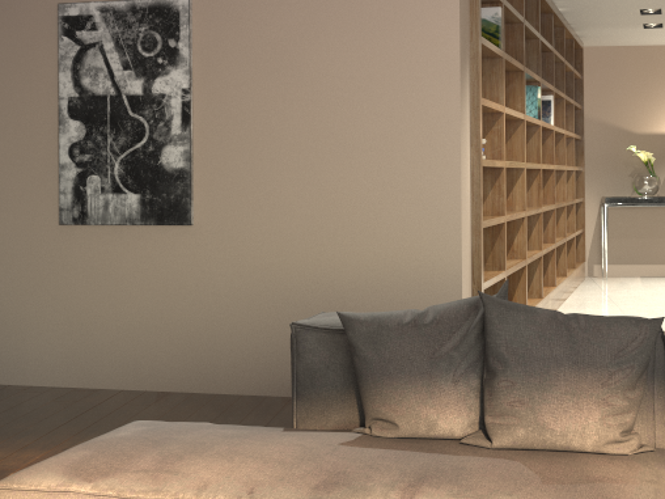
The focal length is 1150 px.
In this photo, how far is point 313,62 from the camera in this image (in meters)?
5.69

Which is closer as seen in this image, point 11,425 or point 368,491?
point 368,491

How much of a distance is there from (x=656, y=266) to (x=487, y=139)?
6.27 metres

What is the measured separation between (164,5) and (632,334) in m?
3.68

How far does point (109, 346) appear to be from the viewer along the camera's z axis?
6.12 m

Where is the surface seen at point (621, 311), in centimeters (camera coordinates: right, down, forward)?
(232, 49, 923)

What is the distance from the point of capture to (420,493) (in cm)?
255

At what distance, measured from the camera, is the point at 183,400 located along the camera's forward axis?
5.81m

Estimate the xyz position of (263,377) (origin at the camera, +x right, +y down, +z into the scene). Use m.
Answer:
(-0.34, 0.64, 5.87)

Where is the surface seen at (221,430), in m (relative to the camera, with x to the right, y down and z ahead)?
(-0.30, 0.49, 3.18)

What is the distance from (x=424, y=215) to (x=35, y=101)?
7.21ft

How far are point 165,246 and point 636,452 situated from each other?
3.55m

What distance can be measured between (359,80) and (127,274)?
62.6 inches

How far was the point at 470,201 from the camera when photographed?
5.75 m

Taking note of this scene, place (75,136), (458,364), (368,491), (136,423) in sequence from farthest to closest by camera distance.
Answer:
(75,136)
(136,423)
(458,364)
(368,491)

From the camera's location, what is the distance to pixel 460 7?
5.47 m

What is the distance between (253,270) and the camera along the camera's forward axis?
231 inches

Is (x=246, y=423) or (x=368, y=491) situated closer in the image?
(x=368, y=491)

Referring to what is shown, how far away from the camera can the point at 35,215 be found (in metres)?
6.21

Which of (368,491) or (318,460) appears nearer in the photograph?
(368,491)

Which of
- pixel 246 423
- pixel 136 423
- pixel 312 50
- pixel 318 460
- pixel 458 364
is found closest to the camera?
pixel 318 460

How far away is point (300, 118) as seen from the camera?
573 centimetres

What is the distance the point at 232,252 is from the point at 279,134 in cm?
65
